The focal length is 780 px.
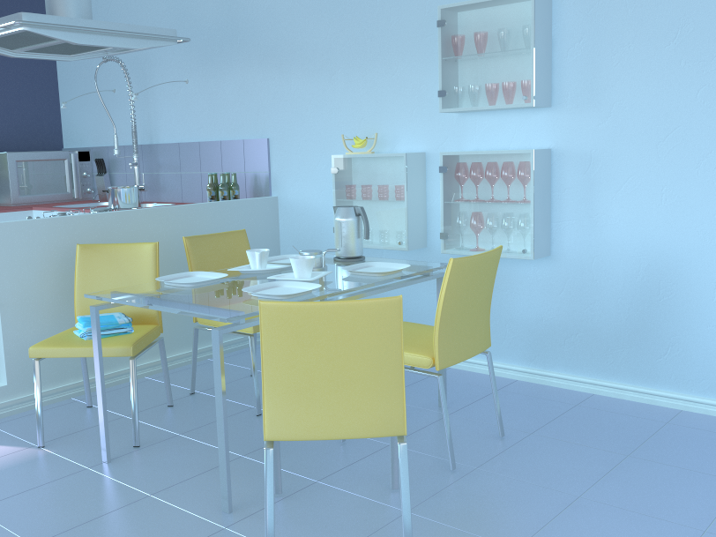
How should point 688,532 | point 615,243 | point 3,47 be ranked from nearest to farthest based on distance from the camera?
point 688,532 < point 615,243 < point 3,47

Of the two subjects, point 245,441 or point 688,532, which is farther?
point 245,441

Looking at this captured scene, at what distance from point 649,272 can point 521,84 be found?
902 mm

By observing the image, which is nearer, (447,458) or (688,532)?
(688,532)

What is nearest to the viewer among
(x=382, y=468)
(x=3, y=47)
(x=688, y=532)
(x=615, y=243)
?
(x=688, y=532)

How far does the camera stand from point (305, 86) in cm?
410

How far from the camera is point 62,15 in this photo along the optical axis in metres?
3.54

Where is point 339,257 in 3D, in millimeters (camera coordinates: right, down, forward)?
(-75, -47, 3228)

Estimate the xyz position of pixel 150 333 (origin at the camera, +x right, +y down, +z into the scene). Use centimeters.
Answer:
(-80, 25, 300)

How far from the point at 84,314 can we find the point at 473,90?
186cm

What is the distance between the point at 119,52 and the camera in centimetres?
402

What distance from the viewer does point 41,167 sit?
5.16m

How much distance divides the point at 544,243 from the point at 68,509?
2.09m

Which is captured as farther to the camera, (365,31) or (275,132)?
(275,132)

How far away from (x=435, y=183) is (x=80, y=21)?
1735 mm

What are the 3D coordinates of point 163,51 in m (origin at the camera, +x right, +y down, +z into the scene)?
(-1.20, -1.34, 4.80)

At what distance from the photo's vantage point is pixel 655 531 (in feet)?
7.02

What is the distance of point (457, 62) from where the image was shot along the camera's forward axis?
131 inches

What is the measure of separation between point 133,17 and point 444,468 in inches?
145

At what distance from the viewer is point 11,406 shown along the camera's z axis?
3216 millimetres

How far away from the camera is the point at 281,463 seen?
8.71ft

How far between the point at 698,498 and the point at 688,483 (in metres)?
0.10

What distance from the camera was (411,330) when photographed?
2894mm
